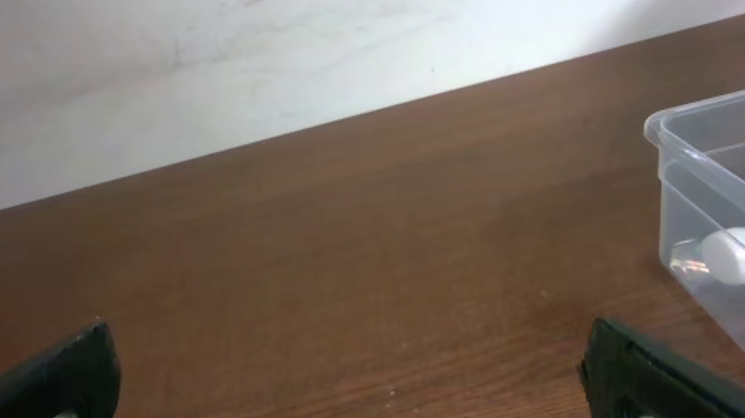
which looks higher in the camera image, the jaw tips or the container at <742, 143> The container at <742, 143>
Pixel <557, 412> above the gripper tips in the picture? No
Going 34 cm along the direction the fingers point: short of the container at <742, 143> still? No
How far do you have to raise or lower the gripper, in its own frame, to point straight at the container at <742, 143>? 3.5 cm down
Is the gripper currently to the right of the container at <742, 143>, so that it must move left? No
